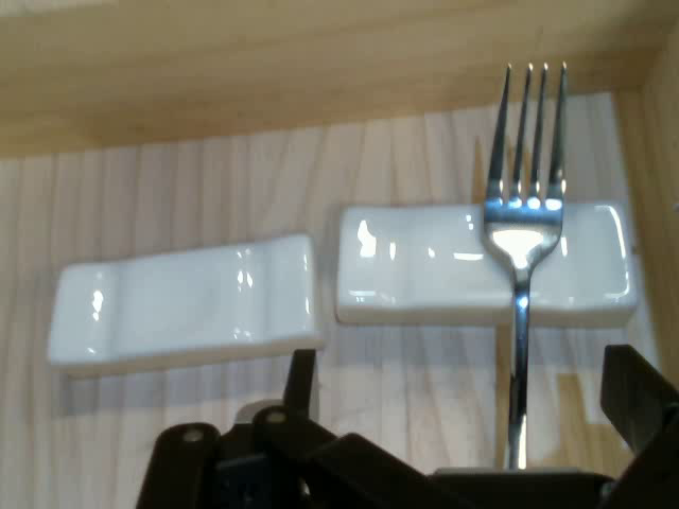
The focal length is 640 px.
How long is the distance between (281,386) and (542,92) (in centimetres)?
14.4

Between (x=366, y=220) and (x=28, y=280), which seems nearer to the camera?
(x=366, y=220)

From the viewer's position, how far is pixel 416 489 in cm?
9.8

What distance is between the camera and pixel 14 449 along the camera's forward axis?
25.6 centimetres

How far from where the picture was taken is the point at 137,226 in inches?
10.87

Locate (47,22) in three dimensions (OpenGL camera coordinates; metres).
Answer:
(-0.096, 0.076, -0.212)

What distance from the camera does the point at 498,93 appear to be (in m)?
0.255

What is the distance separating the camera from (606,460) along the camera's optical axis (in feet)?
0.722

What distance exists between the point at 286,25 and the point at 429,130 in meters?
0.078

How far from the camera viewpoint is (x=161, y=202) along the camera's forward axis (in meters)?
0.278

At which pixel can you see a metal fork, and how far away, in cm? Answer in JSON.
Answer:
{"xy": [520, 244], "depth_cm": 22.0}

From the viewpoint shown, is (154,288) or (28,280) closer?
(154,288)

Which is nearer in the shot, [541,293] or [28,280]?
[541,293]

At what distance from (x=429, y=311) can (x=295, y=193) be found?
3.07 inches

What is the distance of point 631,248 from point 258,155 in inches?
5.96

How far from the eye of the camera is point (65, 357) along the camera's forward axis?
242 mm

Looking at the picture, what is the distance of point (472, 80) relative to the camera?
0.808 ft

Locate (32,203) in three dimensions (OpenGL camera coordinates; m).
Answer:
(-0.137, 0.023, -0.288)
